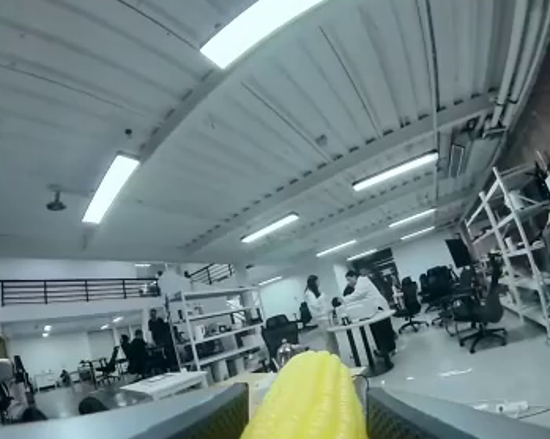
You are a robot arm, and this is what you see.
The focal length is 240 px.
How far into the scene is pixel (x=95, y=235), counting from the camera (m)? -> 2.93 meters
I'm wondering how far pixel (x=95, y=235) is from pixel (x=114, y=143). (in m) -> 1.59 meters
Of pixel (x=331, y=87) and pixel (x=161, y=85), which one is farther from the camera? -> pixel (x=331, y=87)
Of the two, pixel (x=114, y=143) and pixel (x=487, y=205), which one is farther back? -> pixel (x=487, y=205)
